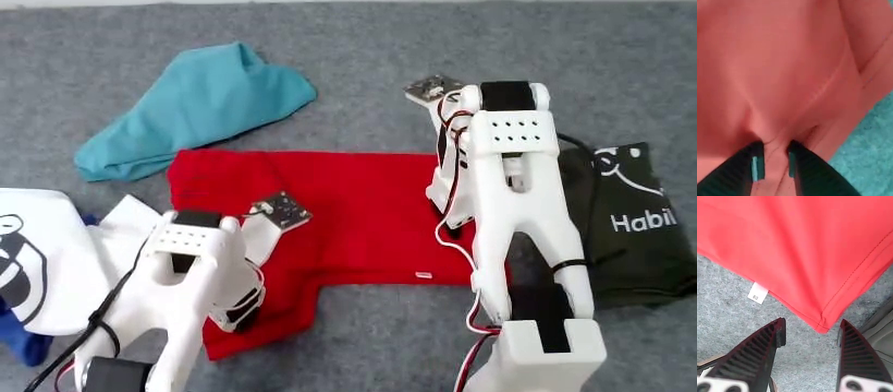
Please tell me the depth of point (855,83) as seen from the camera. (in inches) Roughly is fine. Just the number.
4

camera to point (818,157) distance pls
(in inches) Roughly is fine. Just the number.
4

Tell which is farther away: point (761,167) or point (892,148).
point (892,148)

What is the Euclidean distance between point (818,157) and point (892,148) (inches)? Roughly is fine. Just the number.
2

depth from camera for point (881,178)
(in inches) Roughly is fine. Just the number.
6

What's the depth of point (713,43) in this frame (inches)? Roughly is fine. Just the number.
4

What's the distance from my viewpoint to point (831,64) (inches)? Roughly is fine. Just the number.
4

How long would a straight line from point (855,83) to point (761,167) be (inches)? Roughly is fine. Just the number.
2

